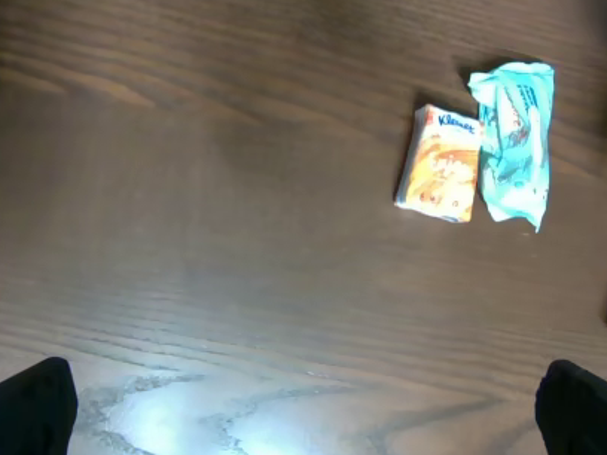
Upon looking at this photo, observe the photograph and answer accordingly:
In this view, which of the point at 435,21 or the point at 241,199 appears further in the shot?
the point at 435,21

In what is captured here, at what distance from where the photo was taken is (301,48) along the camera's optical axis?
13.95 inches

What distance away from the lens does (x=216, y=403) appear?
339 millimetres

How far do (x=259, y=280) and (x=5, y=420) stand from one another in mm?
270

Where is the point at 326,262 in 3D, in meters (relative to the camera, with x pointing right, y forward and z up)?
(0.017, 0.352, -0.025)

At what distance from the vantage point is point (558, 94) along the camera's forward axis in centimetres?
38.1

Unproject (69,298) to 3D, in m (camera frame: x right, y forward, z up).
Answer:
(-0.159, 0.328, -0.048)

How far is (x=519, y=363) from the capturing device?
36.9 centimetres

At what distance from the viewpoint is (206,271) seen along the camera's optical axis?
0.340 m

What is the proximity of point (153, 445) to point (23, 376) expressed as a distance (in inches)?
11.18

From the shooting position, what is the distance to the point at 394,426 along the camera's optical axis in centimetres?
35.5

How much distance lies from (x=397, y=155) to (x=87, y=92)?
22.7 centimetres

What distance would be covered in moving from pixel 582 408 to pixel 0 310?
347 millimetres

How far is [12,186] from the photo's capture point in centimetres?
32.5

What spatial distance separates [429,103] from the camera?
1.202 ft

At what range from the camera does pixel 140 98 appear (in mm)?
338

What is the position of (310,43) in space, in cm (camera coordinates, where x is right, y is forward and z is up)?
(0.5, 35.5, 13.7)

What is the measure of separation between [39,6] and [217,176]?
17.1 centimetres

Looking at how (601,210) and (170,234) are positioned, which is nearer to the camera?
(170,234)

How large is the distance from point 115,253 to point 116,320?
4.6cm

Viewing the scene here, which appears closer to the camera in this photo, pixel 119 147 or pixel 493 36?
pixel 119 147
